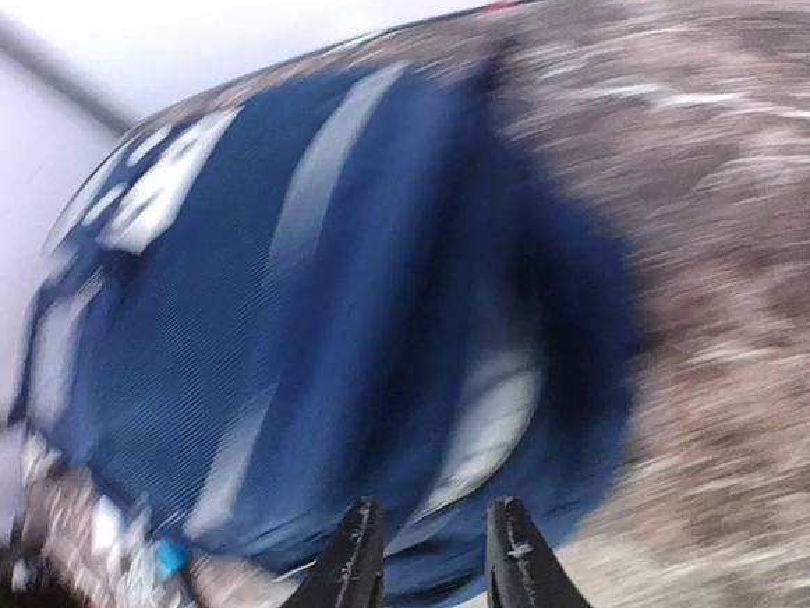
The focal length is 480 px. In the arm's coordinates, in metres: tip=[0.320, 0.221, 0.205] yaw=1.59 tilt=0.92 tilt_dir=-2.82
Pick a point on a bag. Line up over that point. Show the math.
Bag: at (324, 297)
Where the gripper would land: (551, 487)
Gap right in the image ≈ -0.060 m
Gap up in the image ≈ 0.074 m
Image right, in the arm's axes = (cos(yaw), sin(yaw)) = (cos(1.59), sin(1.59)) = (-0.019, 1.000)
Image up, in the arm's axes = (-sin(yaw), cos(yaw)) = (-1.000, -0.019)
Move = gap right × image right + gap up × image up = -0.060 × (-0.019, 1.000) + 0.074 × (-1.000, -0.019) = (-0.073, -0.061) m
Target = tip + move = (0.320, 0.221) + (-0.073, -0.061) = (0.247, 0.160) m
Length of the move = √((-0.073)² + (-0.061)²) = 0.095 m
Already lined up (within 0.02 m)? 0.095 ≥ 0.02, so no
